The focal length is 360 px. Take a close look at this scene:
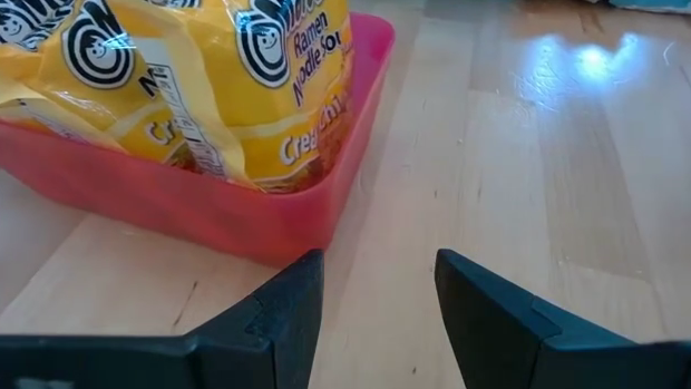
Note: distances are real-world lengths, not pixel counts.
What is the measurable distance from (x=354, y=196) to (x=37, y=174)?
0.489ft

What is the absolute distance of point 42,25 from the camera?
4.98 inches

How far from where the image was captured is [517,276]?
17.2cm

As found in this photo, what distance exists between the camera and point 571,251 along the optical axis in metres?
0.18

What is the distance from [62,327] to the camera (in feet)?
0.50

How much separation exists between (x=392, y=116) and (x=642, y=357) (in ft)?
0.70

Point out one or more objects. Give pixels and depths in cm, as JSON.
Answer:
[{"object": "red bin", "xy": [319, 207], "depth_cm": 12.8}]

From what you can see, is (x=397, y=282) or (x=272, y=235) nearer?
(x=272, y=235)

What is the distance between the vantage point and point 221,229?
0.489ft

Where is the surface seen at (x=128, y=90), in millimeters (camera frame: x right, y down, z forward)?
(-78, -37, 130)

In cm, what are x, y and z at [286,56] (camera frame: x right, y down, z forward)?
(-1.8, -4.2, 11.0)

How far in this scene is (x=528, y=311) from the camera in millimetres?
67

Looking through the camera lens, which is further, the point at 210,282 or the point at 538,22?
the point at 538,22

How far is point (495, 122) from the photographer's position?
9.53 inches

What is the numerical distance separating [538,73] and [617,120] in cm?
6.6

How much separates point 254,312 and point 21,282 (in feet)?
0.54

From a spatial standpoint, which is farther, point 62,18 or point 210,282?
point 210,282

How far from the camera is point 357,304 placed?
0.530 feet
